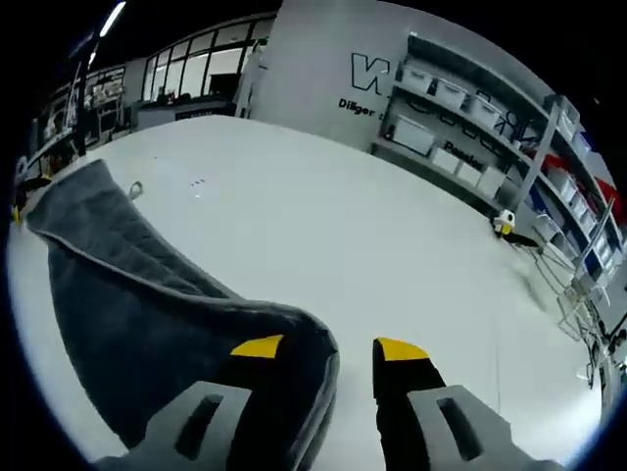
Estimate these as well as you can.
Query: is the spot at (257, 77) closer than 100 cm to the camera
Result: No.
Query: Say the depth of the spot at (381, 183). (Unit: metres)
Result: 0.490 m.
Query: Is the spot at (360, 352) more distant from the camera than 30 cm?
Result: No.
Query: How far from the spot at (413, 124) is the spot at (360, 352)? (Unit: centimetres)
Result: 201.0 cm.
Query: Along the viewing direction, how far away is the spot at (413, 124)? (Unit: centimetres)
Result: 155.6 cm.
